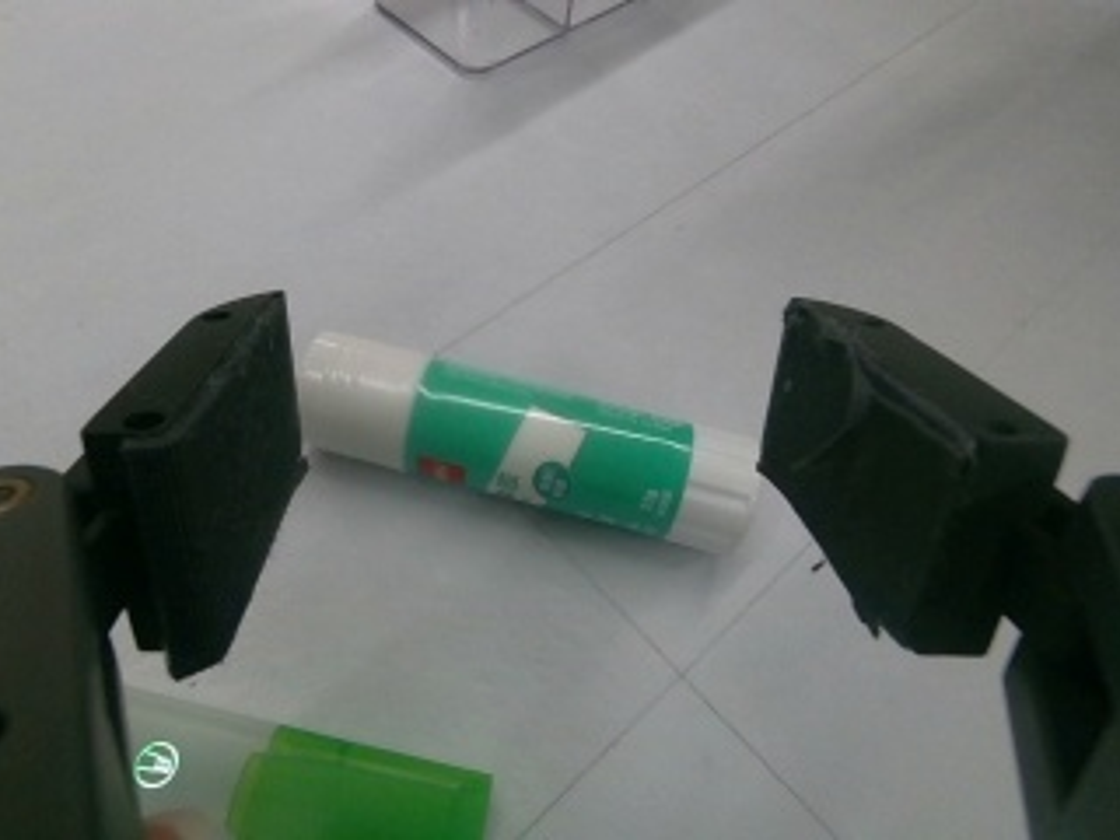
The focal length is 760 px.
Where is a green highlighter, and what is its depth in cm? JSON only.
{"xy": [299, 785], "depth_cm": 12.5}
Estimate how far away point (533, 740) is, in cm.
14.4
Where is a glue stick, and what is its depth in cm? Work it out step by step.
Pixel: (614, 463)
Endpoints: (511, 496), (540, 385)
Apparent size = sqrt((540 - 511)^2 + (496 - 385)^2) = 115 px
Real size ≈ 2.4 cm
Distance = focal length * real size / apparent size = 760 * 2.4 / 115 = 15.9 cm
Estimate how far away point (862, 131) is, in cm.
24.3
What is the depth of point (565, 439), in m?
0.151
